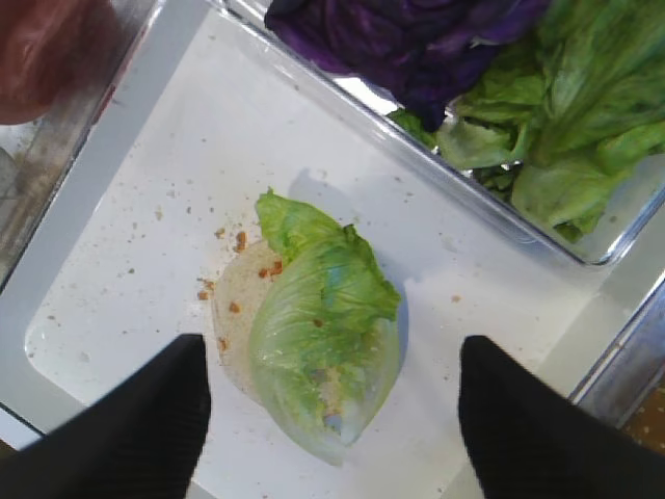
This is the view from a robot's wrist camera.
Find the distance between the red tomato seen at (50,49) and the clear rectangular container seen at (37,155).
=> Roughly 8.1 cm
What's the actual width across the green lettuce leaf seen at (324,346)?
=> Roughly 6.8 cm
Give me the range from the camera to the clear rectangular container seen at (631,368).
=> Roughly 23.1 cm
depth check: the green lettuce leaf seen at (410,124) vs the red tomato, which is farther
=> The green lettuce leaf
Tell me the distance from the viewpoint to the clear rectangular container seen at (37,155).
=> Roughly 26.5 cm
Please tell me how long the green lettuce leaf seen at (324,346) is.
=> Roughly 11.5 cm
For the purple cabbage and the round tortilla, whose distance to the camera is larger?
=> The round tortilla
